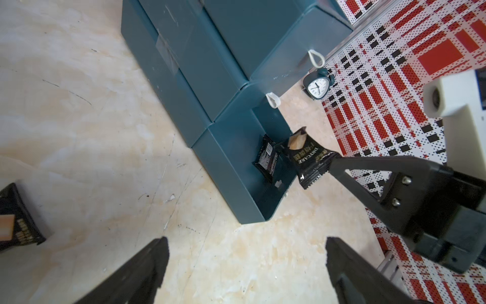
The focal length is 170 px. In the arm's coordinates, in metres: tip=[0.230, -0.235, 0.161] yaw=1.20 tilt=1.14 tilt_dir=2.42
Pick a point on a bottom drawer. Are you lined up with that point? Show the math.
Bottom drawer: at (248, 201)
Where the gripper would land if lowered straight down: (167, 255)
Error right in the image ≈ 0.077 m
Error up in the image ≈ 0.060 m
Image right, in the arm's axes = (cos(yaw), sin(yaw)) = (cos(1.20), sin(1.20)) = (0.362, 0.932)
Image up, in the arm's axes = (-sin(yaw), cos(yaw)) = (-0.932, 0.362)
Move = error right · image right + error up · image up = 0.077 · (0.362, 0.932) + 0.060 · (-0.932, 0.362) = (-0.028, 0.093) m
New position = tip + move = (0.230, -0.235) + (-0.028, 0.093) = (0.202, -0.142) m
Length of the move = √((-0.028)² + 0.093²) = 0.097 m
Lined up (within 0.02 m)? 0.097 ≥ 0.02, so no
